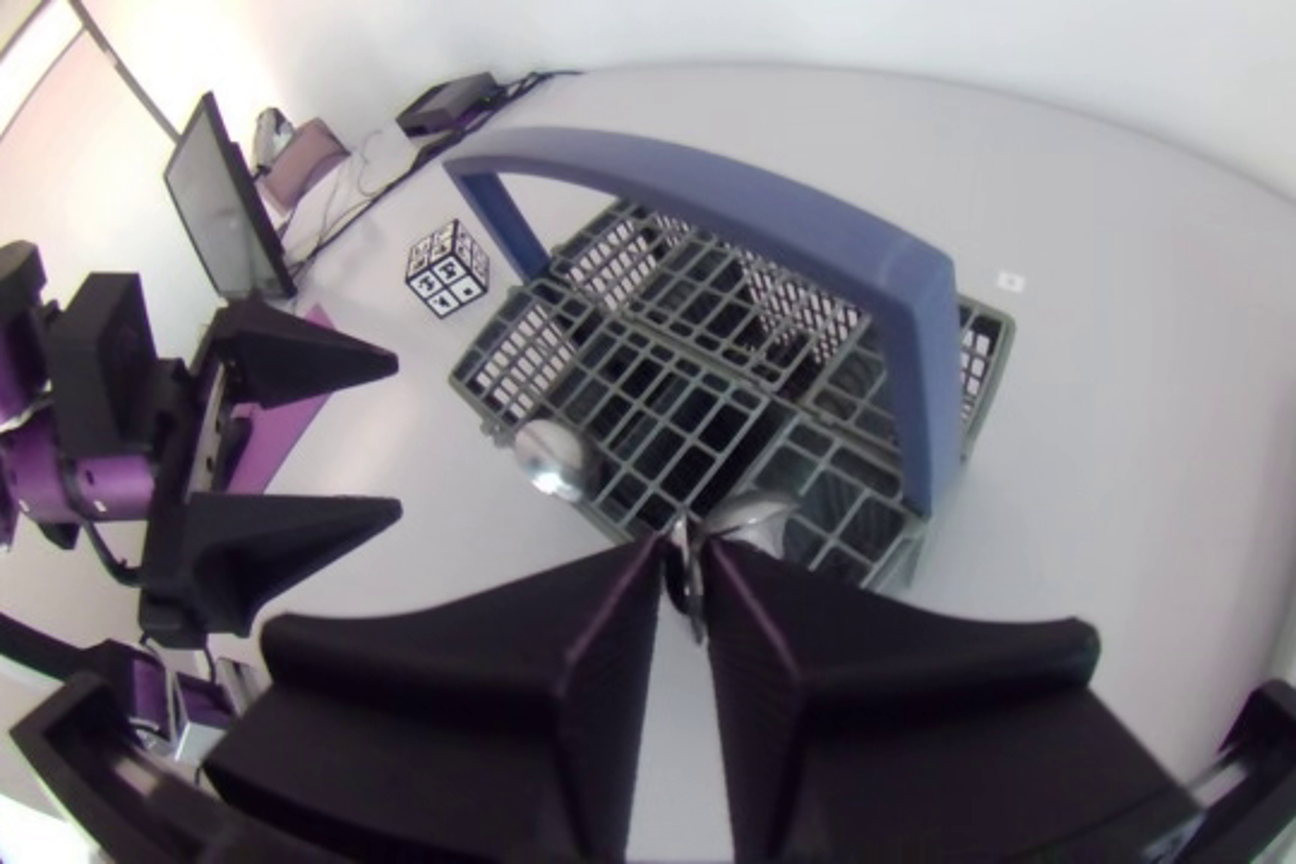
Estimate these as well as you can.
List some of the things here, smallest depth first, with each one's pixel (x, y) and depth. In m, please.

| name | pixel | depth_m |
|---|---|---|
| gray dishwasher cutlery basket | [726, 327] | 0.224 |
| black and white cube | [447, 270] | 0.462 |

